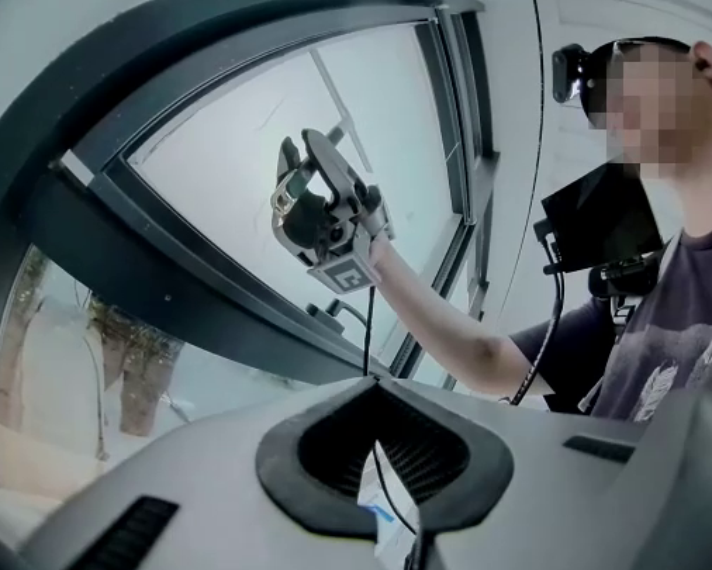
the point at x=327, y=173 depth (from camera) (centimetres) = 22
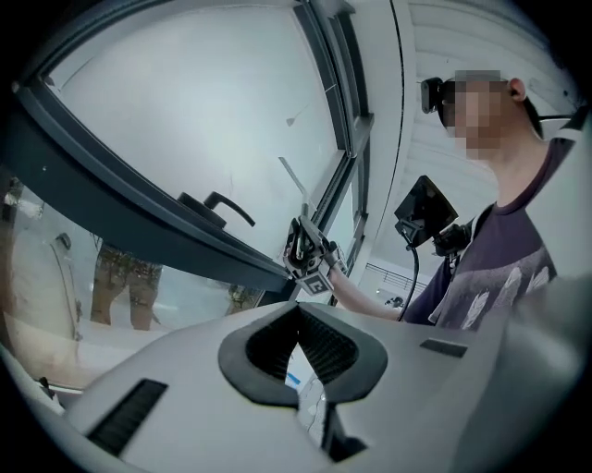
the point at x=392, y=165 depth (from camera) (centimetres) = 135
